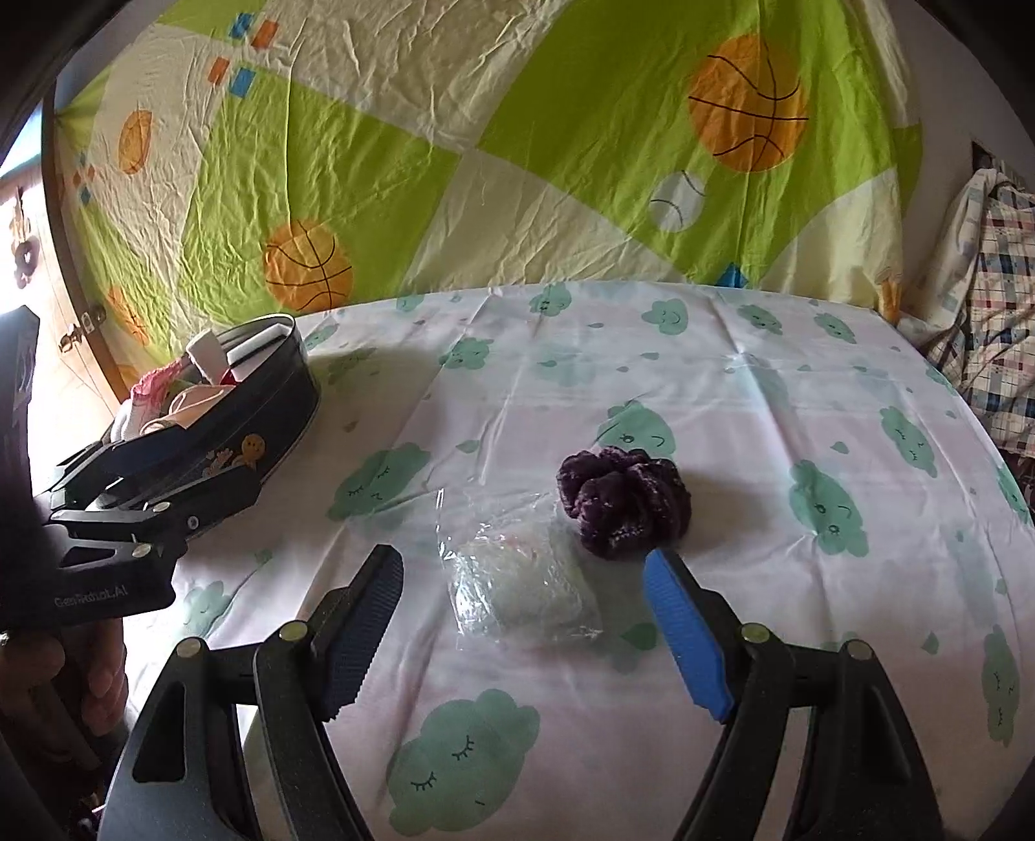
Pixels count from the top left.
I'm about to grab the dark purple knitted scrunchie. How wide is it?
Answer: Approx. 5.4 centimetres.
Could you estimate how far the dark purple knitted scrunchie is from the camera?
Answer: Approx. 15.4 centimetres.
